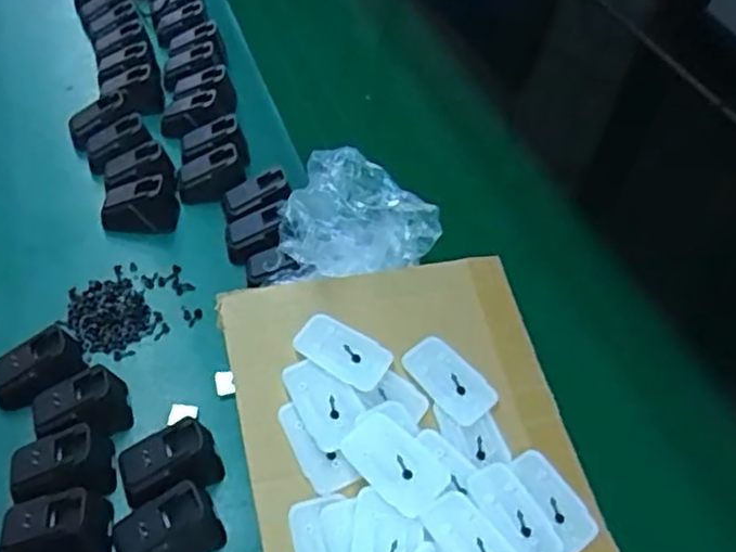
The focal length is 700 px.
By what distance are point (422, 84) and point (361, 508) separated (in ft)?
4.647

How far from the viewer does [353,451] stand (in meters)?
0.476

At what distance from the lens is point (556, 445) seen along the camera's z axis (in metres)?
0.515

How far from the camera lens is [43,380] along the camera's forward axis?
50.4 cm

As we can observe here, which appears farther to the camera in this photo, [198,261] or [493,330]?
[198,261]

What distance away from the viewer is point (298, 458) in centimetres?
48.3

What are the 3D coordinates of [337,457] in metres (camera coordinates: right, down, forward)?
(-0.021, 0.123, 0.477)

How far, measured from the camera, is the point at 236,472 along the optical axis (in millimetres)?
493

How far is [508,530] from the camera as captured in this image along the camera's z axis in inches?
17.99

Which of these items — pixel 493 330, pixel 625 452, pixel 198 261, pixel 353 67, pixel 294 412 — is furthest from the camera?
pixel 353 67

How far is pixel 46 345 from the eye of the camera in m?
0.507

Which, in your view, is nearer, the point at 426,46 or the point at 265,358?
the point at 265,358

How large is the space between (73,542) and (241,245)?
0.949 ft

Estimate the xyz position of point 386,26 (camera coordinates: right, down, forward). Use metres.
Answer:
(0.040, -0.581, 1.661)

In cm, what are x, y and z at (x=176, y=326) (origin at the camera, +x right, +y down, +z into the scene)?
(-16.0, 4.3, 57.4)

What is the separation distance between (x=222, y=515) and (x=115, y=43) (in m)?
0.573

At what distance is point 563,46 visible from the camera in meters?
1.029

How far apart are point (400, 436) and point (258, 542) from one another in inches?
4.68

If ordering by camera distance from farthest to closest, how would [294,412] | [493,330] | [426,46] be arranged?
[426,46]
[493,330]
[294,412]

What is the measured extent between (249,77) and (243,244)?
0.270m

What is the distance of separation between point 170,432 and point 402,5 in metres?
1.310

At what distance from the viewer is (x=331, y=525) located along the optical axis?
457mm

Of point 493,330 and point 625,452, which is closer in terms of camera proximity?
point 493,330
